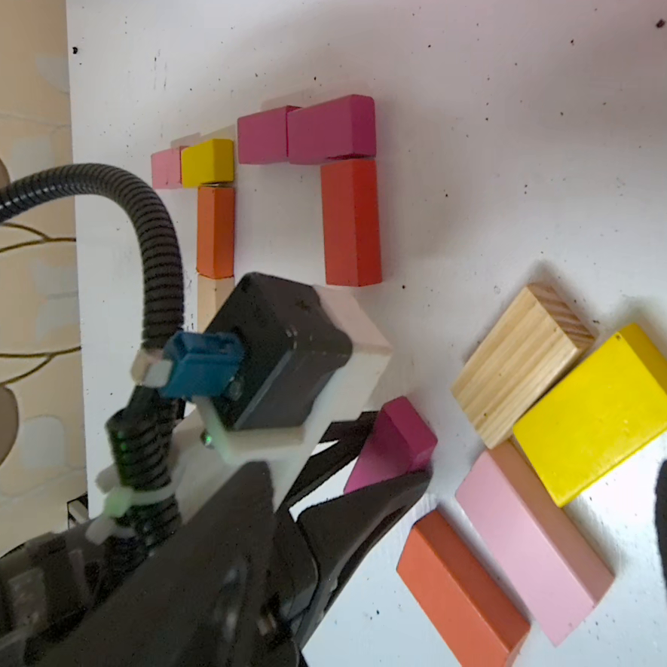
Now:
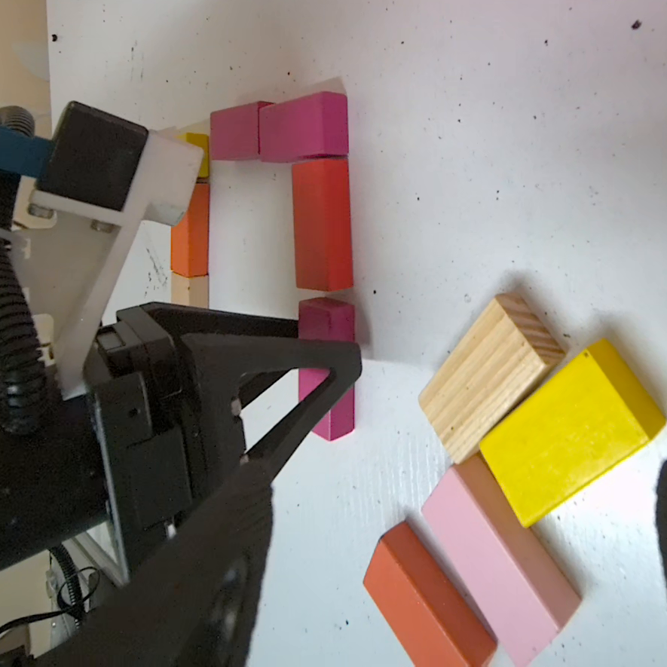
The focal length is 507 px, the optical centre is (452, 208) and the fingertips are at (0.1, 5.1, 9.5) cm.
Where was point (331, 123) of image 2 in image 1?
[360, 125]
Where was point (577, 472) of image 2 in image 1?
[611, 451]
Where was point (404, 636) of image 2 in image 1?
[438, 621]
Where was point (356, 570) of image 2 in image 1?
[389, 559]
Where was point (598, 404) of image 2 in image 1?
[629, 384]
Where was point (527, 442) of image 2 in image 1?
[560, 424]
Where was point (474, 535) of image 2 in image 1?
[508, 517]
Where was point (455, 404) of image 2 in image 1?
[488, 391]
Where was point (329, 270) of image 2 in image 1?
[358, 267]
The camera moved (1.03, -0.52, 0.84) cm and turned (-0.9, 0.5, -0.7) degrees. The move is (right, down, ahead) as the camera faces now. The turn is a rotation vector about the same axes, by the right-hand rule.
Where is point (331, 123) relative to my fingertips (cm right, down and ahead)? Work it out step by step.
In image 1: (360, 125)
Lens distortion: small
Without the rotation = (360, 125) rotated by (0.9, -0.5, 0.7) degrees = (356, 116)
Disparity in x = 356 - 331 = 25 px
Pixels from centre = 356 - 452 = -96 px
Depth = (focal length * move right - pixels from centre * move ahead) / disparity = (507 * 1.03 - (-96) * 0.84) / 25 = (522.21 - (-80.64)) / 25 = 602.85 / 25 = 24.1 cm
Right of the camera ≈ -5.7 cm
Down from the camera ≈ -3.8 cm
From the fingertips = (right, down, depth) - fingertips = (-5.7, -3.8, 24.1) - (0.1, 5.1, 9.5) = (-5.8, -8.9, 14.6) cm
Would the fingertips close on that exact spot? no
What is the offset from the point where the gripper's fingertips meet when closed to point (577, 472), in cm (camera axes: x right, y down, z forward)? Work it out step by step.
In image 1: (611, 451)
Lens distortion: small
Without the rotation = (611, 451) rotated by (0.9, -0.5, 0.7) degrees = (602, 443)
Disparity in y = 443 - 472 = -29 px
Pixels from centre = 443 - 208 = 235 px
Depth = (focal length * move down - pixels from centre * move ahead) / disparity = (507 * (-0.52) - 235 * 0.84) / (-29) = (-263.64 - 197.4) / (-29) = -461.04 / (-29) = 15.9 cm
Right of the camera ≈ 3.9 cm
Down from the camera ≈ 7.7 cm
From the fingertips = (right, down, depth) - fingertips = (3.9, 7.7, 15.9) - (0.1, 5.1, 9.5) = (3.8, 2.6, 6.4) cm
Would the fingertips close on that exact spot? no
